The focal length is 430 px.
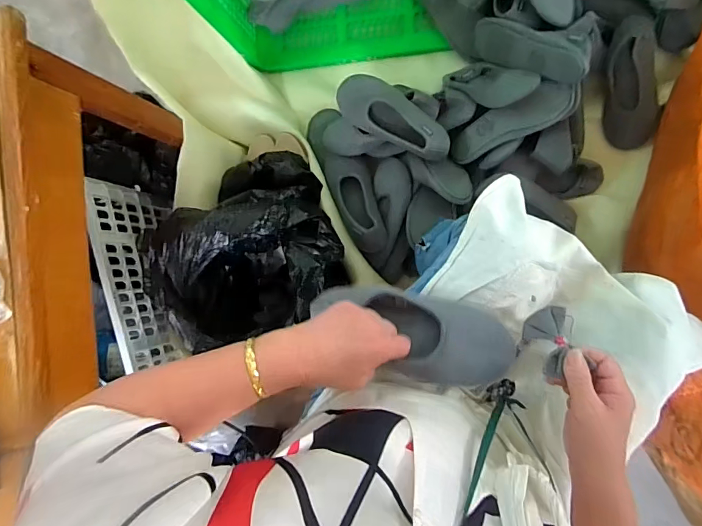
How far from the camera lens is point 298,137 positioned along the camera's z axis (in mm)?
927

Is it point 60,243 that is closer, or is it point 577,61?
point 60,243

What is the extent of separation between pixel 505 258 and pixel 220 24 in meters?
0.768

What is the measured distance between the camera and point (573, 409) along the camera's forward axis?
0.411 meters

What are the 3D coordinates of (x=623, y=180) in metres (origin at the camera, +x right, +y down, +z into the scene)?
(0.583, -0.176, 0.868)

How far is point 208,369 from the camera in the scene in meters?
0.415

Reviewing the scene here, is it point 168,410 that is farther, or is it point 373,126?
point 373,126

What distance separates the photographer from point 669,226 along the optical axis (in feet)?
2.204

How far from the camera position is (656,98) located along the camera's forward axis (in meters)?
0.830

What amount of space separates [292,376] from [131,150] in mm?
813

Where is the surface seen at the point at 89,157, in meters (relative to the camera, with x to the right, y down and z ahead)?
(-0.569, -0.231, 0.995)

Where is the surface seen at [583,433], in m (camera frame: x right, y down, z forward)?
(0.228, 0.166, 0.400)

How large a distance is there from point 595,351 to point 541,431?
0.487ft

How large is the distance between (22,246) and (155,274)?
327 millimetres

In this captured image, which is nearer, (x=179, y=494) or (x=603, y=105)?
(x=179, y=494)

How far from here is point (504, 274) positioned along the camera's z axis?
1.683ft

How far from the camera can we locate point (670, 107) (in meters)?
0.786

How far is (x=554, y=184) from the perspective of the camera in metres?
0.853

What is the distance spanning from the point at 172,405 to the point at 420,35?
0.916 m

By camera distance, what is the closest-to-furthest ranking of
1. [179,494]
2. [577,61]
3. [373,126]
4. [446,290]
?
[179,494] < [446,290] < [577,61] < [373,126]

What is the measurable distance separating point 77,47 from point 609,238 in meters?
1.319

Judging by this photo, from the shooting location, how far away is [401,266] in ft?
3.033

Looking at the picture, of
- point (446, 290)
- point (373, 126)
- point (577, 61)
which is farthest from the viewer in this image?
point (373, 126)
